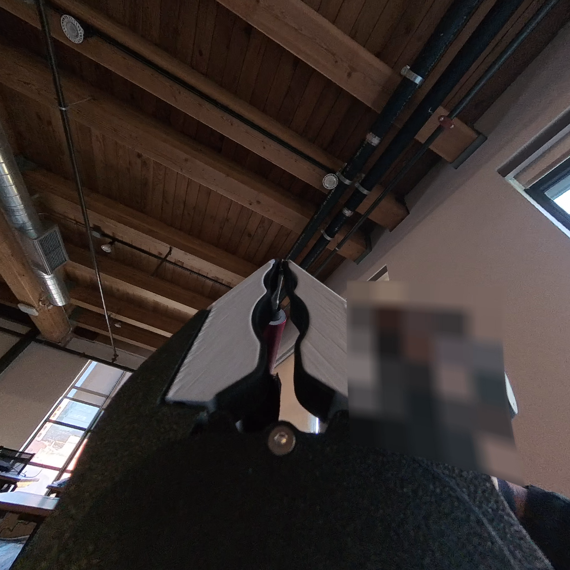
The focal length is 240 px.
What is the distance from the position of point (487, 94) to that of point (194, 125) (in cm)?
242.9

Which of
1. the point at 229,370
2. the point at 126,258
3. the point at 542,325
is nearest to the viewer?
the point at 229,370

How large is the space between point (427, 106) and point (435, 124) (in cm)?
26.1

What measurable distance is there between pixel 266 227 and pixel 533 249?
2368 mm

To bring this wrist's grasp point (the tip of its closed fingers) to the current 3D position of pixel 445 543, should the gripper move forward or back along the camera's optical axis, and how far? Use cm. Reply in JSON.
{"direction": "back", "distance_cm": 11.4}

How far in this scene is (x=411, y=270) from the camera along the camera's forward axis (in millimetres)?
1859

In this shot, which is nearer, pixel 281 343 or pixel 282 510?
pixel 282 510

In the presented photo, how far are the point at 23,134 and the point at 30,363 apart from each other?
15.295 feet

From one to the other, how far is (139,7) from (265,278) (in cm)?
281.9

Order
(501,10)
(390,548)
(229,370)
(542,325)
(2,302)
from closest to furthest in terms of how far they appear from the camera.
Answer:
(390,548) < (229,370) < (542,325) < (501,10) < (2,302)

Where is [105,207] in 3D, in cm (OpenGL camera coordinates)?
(-218.8, 94.3, -291.6)

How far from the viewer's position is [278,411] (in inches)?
9.12

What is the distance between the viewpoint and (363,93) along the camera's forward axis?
1664 mm

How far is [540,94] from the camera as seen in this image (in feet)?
4.87

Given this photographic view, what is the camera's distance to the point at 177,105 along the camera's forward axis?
6.204 feet

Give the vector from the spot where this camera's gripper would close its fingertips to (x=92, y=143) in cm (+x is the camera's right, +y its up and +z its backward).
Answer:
(-205.0, 148.6, -238.9)

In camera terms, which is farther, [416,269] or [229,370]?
[416,269]

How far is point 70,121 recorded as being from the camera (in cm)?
239.2

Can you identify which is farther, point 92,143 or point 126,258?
point 126,258

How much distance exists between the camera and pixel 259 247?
320.5 cm

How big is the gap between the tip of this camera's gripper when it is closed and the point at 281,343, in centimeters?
387.1

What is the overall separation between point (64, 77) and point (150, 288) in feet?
8.59

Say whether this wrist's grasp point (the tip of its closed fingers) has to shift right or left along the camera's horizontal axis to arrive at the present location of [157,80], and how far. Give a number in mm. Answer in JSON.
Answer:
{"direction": "left", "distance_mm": 955}

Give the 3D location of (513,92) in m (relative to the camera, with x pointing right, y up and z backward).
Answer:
(1.609, 1.360, -1.687)

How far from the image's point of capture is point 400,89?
4.837 feet

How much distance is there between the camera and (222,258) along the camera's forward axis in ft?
10.71

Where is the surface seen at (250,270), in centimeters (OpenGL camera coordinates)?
(-48.8, 20.7, -337.1)
